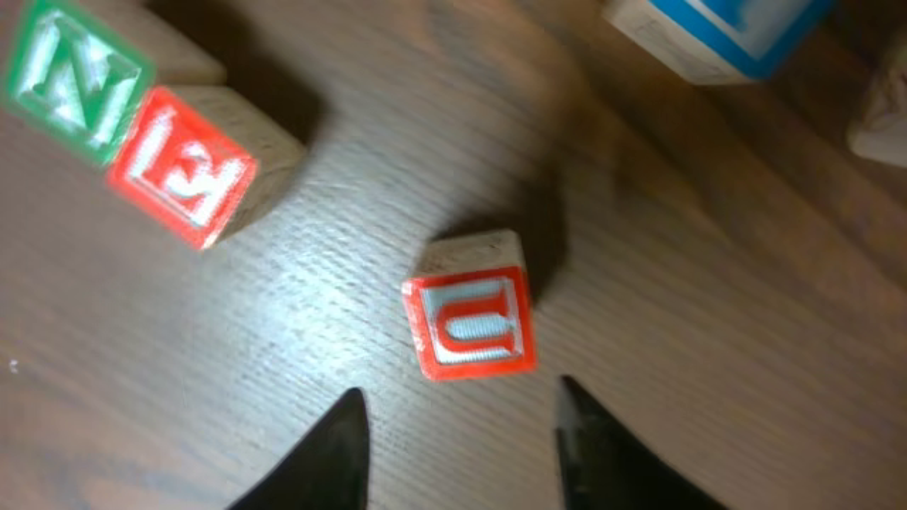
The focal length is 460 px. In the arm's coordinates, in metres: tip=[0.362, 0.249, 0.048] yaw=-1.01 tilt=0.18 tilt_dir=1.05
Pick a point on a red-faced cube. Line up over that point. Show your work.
Red-faced cube: pixel (464, 288)
Spot straight below the gripper: (457, 361)
Offset right in the picture ≈ 0.001 m
Offset up in the picture ≈ 0.021 m
Picture right, in the arm's axes = (cos(yaw), sin(yaw)) = (cos(-1.01), sin(-1.01)) = (0.532, -0.847)
Picture up, in the arm's axes = (-sin(yaw), cos(yaw)) = (0.847, 0.532)
Move = offset right · picture right + offset up · picture up = 0.001 · (0.532, -0.847) + 0.021 · (0.847, 0.532) = (0.018, 0.010) m
Target = tip + move = (0.362, 0.249) + (0.018, 0.010) = (0.380, 0.259) m
Length of the move = √(0.018² + 0.010²) = 0.021 m
Already lined up (within 0.02 m)? 0.021 ≥ 0.02, so no
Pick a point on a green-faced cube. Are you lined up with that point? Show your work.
Green-faced cube: pixel (80, 77)
Spot straight below the gripper: (457, 361)
Offset right in the picture ≈ -0.088 m
Offset up in the picture ≈ 0.070 m
Picture right, in the arm's axes = (cos(yaw), sin(yaw)) = (cos(-1.01), sin(-1.01)) = (0.532, -0.847)
Picture up, in the arm's axes = (-sin(yaw), cos(yaw)) = (0.847, 0.532)
Move = offset right · picture right + offset up · picture up = -0.088 · (0.532, -0.847) + 0.070 · (0.847, 0.532) = (0.012, 0.112) m
Target = tip + move = (0.362, 0.249) + (0.012, 0.112) = (0.374, 0.361) m
Length of the move = √(0.012² + 0.112²) = 0.113 m
Lined up (within 0.02 m)? 0.113 ≥ 0.02, so no
